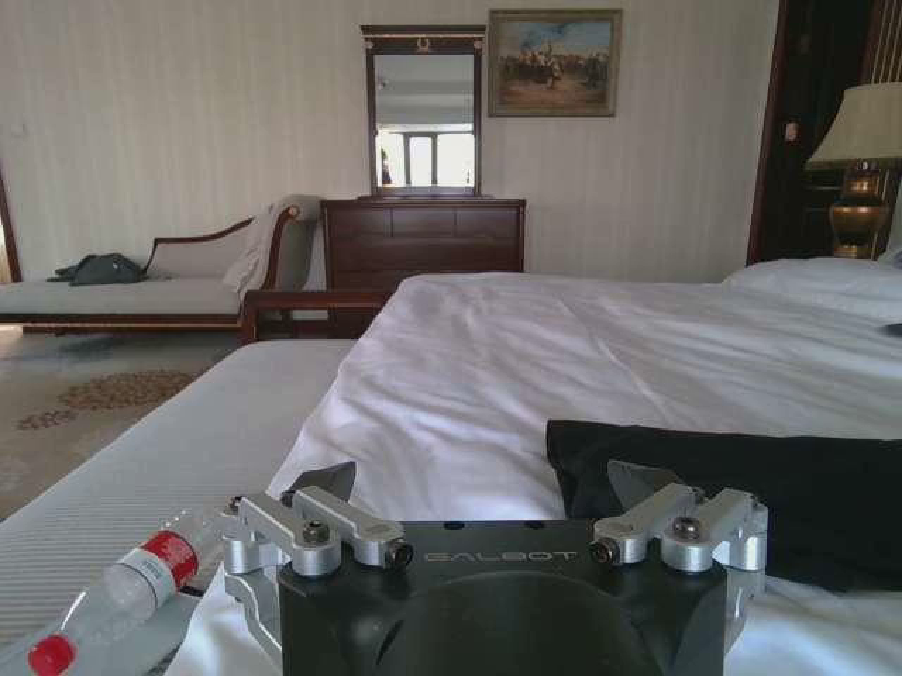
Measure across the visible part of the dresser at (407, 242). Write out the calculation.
Physical size ≈ 114.1 cm
Opposite edges: (324, 242), (523, 242)
Size in the image = 523 − 324 = 199 px
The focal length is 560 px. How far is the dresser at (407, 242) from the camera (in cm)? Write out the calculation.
Depth = focal length × physical size ÷ size in the image = 560 × 114.1 ÷ 199 = 321.1 cm
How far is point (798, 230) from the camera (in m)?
3.526
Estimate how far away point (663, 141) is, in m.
3.528
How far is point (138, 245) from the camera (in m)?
3.626
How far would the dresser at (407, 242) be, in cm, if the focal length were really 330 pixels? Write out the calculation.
Depth = focal length × physical size ÷ size in the image = 330 × 114.1 ÷ 199 = 189.2 cm
